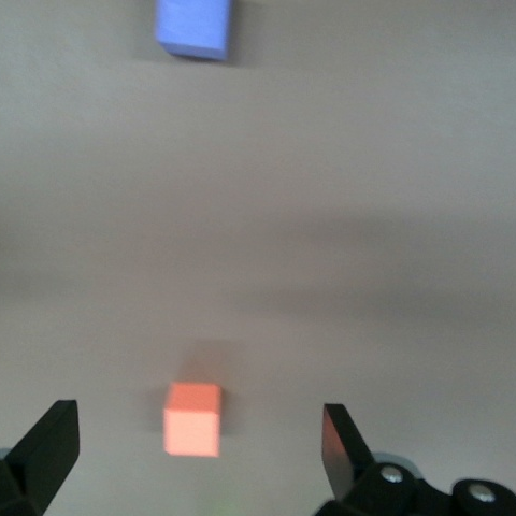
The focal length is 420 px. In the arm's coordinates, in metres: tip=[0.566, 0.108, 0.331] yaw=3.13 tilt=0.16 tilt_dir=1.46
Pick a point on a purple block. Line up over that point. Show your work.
Purple block: at (195, 26)
Spot straight below the gripper: (223, 232)
Gap right in the image ~ -0.021 m
Gap up in the image ~ 0.200 m
Image right, in the arm's axes = (cos(yaw), sin(yaw)) = (cos(3.13), sin(3.13)) = (-1.000, 0.012)
Image up, in the arm's axes = (-sin(yaw), cos(yaw)) = (-0.012, -1.000)
Move = gap right * image right + gap up * image up = -0.021 * (-1.000, 0.012) + 0.200 * (-0.012, -1.000) = (0.019, -0.200) m
Target = tip + move = (0.566, 0.108) + (0.019, -0.200) = (0.585, -0.092) m
Length of the move = sqrt(0.019**2 + (-0.200)**2) = 0.201 m
Already lined up (within 0.02 m)? 0.201 >= 0.02, so no
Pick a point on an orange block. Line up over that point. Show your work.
Orange block: at (194, 417)
Spot straight below the gripper: (223, 232)
Gap right in the image ~ -0.037 m
Gap up in the image ~ -0.214 m
Image right, in the arm's axes = (cos(yaw), sin(yaw)) = (cos(3.13), sin(3.13)) = (-1.000, 0.012)
Image up, in the arm's axes = (-sin(yaw), cos(yaw)) = (-0.012, -1.000)
Move = gap right * image right + gap up * image up = -0.037 * (-1.000, 0.012) + (-0.214) * (-0.012, -1.000) = (0.040, 0.214) m
Target = tip + move = (0.566, 0.108) + (0.040, 0.214) = (0.606, 0.322) m
Length of the move = sqrt(0.040**2 + 0.214**2) = 0.218 m
Already lined up (within 0.02 m)? 0.218 >= 0.02, so no
